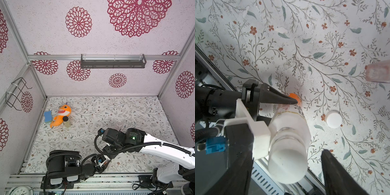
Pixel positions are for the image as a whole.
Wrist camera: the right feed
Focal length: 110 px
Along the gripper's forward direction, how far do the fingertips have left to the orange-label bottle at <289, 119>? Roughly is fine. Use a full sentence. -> The remaining forward travel before the fingers are even with the orange-label bottle at <289, 119> is 0.05m.
